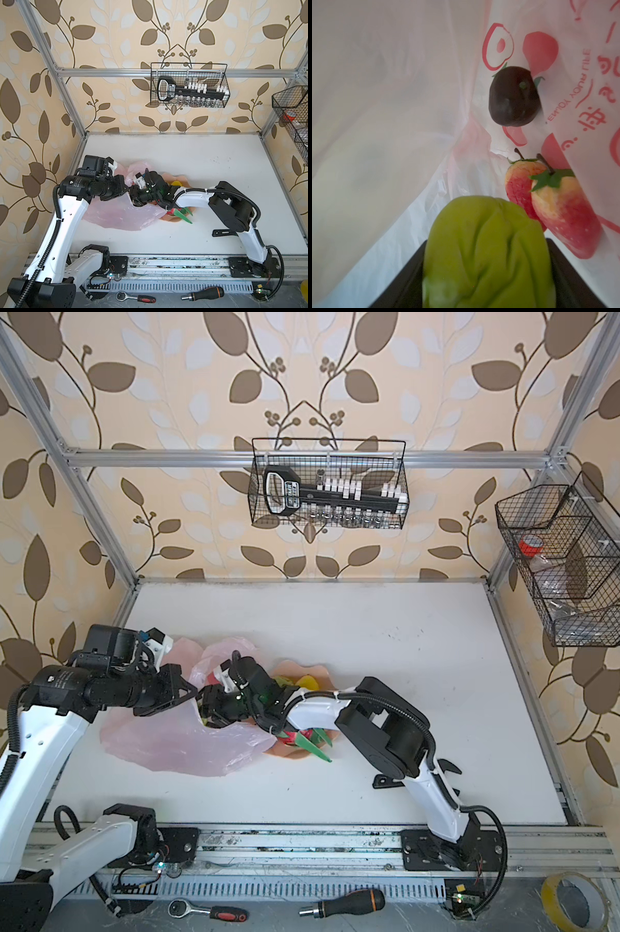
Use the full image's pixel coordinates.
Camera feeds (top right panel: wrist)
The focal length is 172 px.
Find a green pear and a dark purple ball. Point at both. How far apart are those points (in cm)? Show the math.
Green pear: pixel (484, 240), depth: about 7.4 cm
Dark purple ball: pixel (514, 95), depth: about 18.1 cm
Difference in the image plane: about 9.4 cm
Depth difference = 18.1 - 7.4 = 10.7 cm
Total distance = sqrt(difference in the image plane^2 + depth difference^2) = sqrt(9.4^2 + 10.7^2) = 14.2 cm
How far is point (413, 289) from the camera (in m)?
0.061
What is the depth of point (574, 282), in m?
0.061
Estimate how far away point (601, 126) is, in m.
0.123
